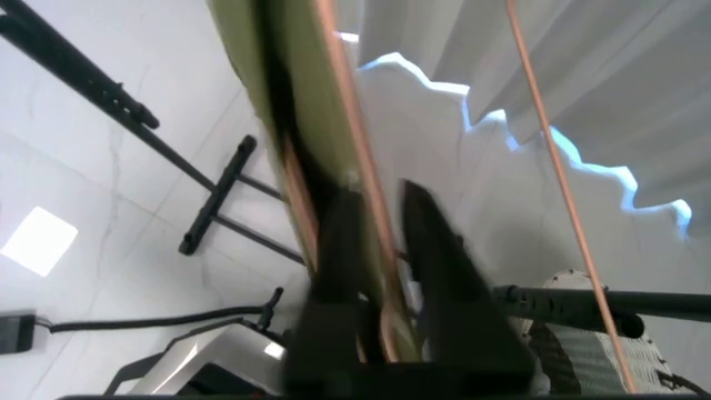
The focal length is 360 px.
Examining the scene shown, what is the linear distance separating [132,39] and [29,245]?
71.9 cm

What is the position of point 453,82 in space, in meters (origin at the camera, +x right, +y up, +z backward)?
(0.325, 0.378, -1.162)

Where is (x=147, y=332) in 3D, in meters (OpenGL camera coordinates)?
(-0.575, -0.372, -0.990)

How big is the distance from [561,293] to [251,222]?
84.9 cm

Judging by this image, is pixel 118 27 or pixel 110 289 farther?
pixel 118 27

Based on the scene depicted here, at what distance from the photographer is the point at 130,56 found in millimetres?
1180

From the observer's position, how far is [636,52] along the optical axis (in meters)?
0.711

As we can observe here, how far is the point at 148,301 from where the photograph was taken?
1.011 m

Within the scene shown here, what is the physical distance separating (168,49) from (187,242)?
0.663 m

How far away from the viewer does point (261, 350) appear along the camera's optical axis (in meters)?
0.778

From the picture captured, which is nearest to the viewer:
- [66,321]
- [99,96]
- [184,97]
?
[99,96]

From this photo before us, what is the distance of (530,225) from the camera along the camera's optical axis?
3.638 feet

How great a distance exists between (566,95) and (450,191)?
401 millimetres

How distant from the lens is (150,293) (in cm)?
101.7

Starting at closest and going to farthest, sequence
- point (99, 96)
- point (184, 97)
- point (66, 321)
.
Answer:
point (99, 96)
point (66, 321)
point (184, 97)

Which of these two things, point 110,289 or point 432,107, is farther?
point 432,107

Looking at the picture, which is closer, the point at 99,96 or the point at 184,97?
the point at 99,96

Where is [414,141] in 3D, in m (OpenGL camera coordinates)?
(0.197, 0.186, -1.155)

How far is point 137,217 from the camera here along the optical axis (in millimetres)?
1067

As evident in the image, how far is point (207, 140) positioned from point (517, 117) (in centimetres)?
96.1

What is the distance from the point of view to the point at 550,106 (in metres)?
0.966

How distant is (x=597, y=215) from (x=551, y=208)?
15.3 cm

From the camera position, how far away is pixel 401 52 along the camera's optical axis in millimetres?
1168
